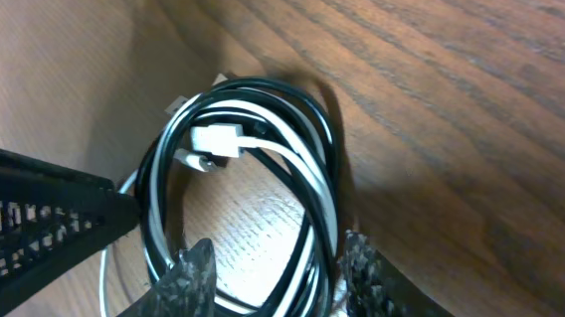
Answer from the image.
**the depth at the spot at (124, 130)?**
approximately 19.0 cm

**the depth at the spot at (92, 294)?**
approximately 18.8 cm

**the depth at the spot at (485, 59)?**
approximately 11.4 cm

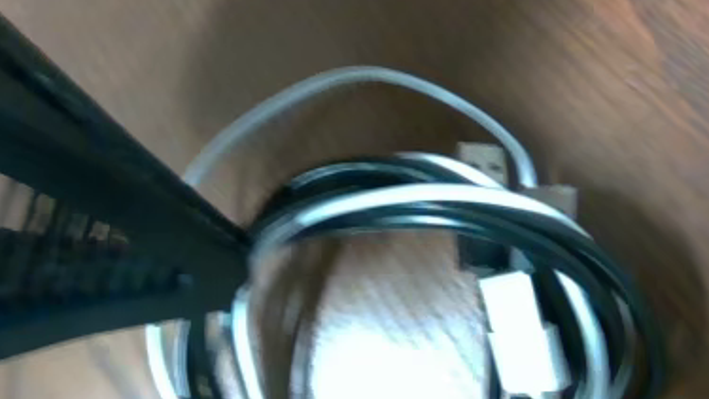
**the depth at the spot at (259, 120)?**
approximately 19.9 cm

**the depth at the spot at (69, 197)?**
approximately 10.9 cm

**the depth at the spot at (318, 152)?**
approximately 18.8 cm

